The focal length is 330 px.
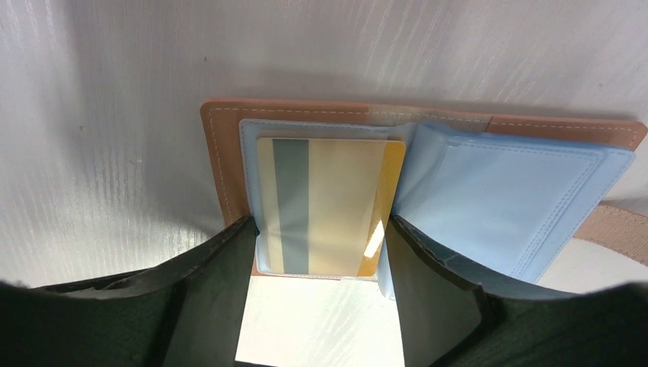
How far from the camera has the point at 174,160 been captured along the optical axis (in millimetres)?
135

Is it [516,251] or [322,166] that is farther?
[516,251]

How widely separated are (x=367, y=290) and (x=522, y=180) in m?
0.103

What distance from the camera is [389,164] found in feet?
0.418

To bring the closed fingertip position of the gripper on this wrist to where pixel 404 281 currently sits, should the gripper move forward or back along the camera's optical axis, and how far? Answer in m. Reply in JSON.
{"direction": "back", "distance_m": 0.037}

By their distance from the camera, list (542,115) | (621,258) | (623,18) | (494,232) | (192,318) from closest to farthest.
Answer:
(192,318) → (623,18) → (542,115) → (494,232) → (621,258)

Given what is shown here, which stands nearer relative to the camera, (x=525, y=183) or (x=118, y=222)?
(x=525, y=183)

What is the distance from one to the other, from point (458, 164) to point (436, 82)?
3.2cm

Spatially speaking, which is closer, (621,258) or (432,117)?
(432,117)

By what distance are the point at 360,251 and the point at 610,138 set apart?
0.110 m

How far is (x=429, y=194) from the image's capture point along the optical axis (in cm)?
13.4

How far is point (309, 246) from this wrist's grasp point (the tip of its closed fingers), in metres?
0.014

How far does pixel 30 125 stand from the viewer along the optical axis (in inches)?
4.96

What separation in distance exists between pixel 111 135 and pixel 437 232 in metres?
0.140

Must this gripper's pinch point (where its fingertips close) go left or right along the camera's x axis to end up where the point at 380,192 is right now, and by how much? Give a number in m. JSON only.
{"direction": "right", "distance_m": 0.025}

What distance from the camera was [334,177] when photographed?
5.15 inches

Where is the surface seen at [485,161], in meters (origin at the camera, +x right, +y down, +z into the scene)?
(0.061, -0.009, 0.124)

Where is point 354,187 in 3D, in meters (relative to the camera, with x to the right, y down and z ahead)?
(0.013, 0.001, 0.134)

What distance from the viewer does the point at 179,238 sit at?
0.165 metres

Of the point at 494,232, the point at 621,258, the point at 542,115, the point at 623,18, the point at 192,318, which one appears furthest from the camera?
the point at 621,258

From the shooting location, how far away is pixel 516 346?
0.053 metres

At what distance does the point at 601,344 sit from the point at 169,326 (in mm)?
70

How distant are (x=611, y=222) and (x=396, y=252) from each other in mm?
106

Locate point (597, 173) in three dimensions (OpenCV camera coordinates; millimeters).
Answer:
(106, -4, 125)

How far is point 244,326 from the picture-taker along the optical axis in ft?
0.720

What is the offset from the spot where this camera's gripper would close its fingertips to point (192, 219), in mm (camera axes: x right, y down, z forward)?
(-60, 0, 7)

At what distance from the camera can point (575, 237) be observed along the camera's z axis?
0.159 m
